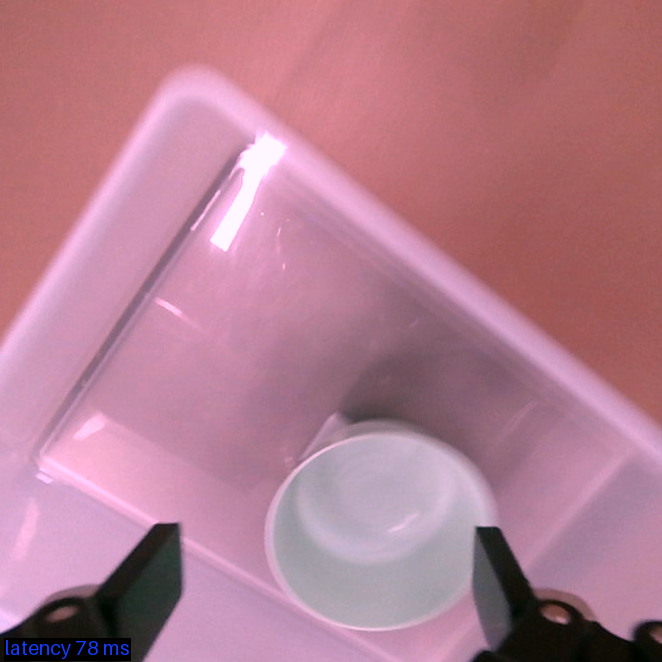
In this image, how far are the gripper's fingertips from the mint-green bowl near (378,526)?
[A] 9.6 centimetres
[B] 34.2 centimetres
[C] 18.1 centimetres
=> [C] 18.1 centimetres
